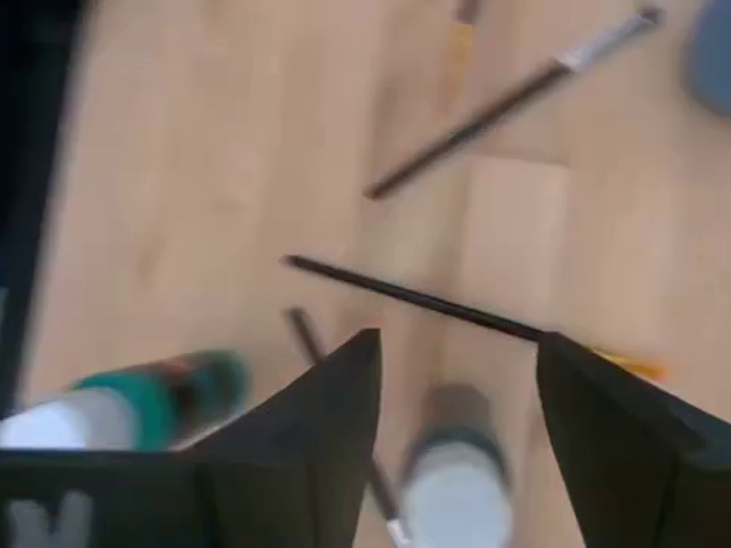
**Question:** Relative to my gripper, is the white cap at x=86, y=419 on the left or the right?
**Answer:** left

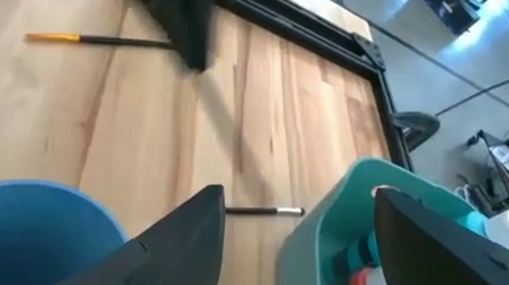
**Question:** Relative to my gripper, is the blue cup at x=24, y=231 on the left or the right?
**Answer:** left

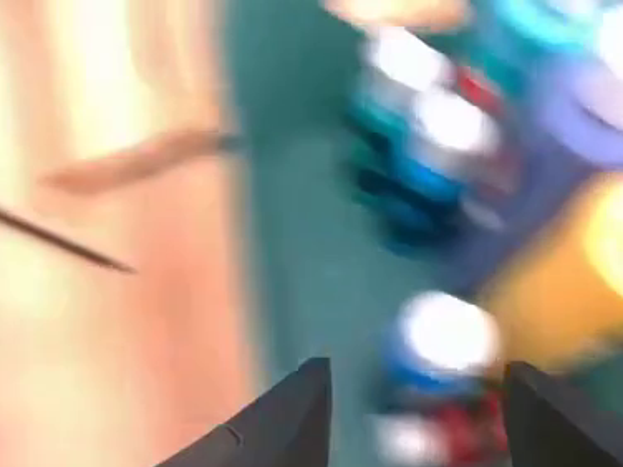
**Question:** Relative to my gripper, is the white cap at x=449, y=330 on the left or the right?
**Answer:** right

